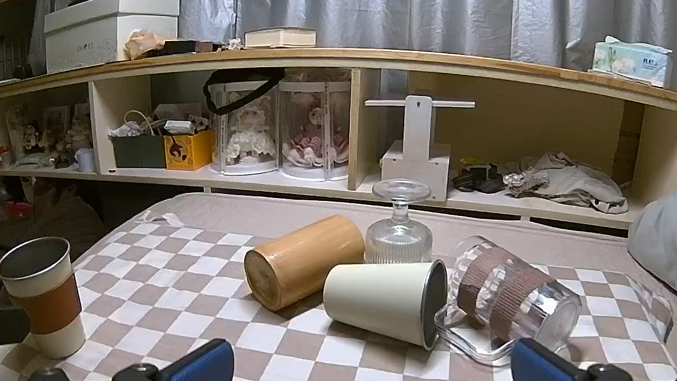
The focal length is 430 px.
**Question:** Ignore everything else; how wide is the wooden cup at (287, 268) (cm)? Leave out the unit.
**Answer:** 7

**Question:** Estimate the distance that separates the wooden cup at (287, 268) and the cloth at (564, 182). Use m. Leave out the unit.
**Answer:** 0.68

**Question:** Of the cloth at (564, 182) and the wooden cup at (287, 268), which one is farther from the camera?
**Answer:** cloth

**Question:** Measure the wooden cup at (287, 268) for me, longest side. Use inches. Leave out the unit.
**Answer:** 5

